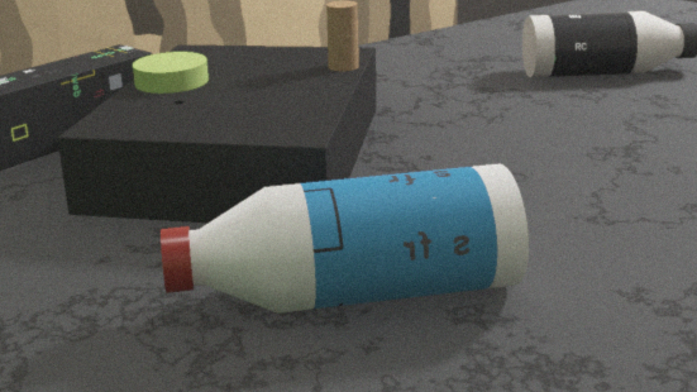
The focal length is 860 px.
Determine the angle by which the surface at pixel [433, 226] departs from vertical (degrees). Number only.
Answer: 33
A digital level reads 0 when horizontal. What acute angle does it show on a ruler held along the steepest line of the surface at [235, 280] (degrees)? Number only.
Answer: 82
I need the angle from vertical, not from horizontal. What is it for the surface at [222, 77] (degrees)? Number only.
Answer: 90
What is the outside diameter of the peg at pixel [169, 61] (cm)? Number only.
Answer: 5
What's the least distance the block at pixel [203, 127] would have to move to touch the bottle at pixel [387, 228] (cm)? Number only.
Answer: 4
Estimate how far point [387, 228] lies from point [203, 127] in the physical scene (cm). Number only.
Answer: 17
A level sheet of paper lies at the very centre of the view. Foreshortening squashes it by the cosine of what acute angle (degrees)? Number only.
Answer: 65
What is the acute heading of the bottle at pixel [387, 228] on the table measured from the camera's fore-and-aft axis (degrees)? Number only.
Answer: 80
